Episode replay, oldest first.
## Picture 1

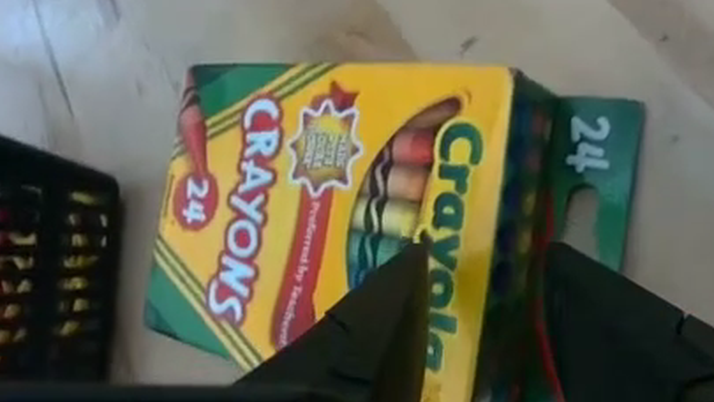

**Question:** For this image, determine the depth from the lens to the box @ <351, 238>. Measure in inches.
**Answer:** approximately 4.9 inches

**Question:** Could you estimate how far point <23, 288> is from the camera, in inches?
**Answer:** approximately 7.1 inches

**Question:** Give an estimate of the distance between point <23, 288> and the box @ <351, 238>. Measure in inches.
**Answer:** approximately 4.4 inches

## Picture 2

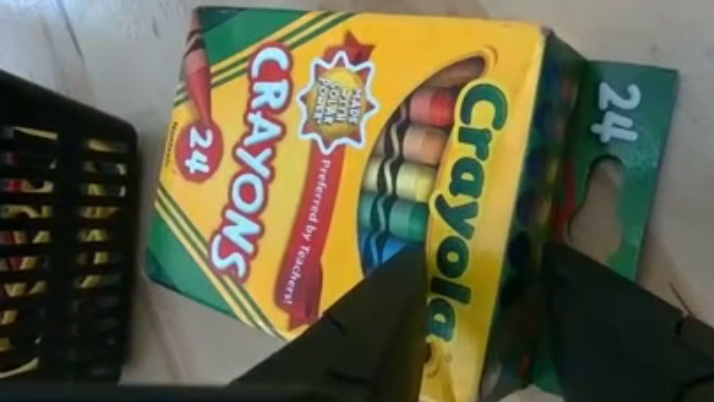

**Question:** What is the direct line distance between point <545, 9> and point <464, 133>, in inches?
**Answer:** approximately 1.6 inches

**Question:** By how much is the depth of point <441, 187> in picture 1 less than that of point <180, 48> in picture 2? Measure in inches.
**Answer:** 3.0 inches

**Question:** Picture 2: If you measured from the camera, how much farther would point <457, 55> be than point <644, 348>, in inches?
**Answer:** approximately 1.5 inches

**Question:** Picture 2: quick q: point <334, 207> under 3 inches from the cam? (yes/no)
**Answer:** no

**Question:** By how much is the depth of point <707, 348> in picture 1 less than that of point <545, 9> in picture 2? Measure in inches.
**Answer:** 2.1 inches

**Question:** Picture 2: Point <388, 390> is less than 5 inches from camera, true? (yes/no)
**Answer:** yes

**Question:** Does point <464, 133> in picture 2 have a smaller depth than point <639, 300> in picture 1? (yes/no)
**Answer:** no

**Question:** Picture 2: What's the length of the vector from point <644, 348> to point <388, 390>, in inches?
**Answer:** approximately 1.2 inches

